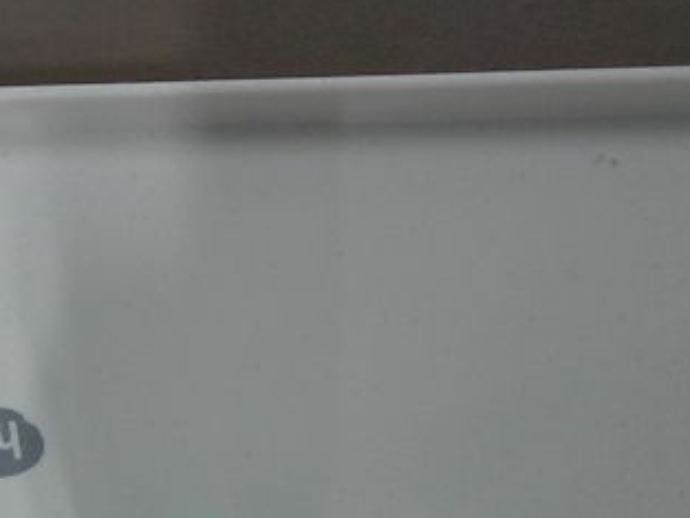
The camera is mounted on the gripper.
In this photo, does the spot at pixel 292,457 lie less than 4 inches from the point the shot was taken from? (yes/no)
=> no
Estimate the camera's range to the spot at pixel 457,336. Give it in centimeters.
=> Roughly 22.3 centimeters.
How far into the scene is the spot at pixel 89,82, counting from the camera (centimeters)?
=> Roughly 23.1 centimeters from the viewpoint.
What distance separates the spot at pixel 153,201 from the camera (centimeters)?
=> Its depth is about 22.6 centimeters.
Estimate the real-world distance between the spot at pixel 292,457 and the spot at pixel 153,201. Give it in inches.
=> Approximately 2.6 inches.
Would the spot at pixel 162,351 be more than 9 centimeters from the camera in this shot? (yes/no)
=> yes
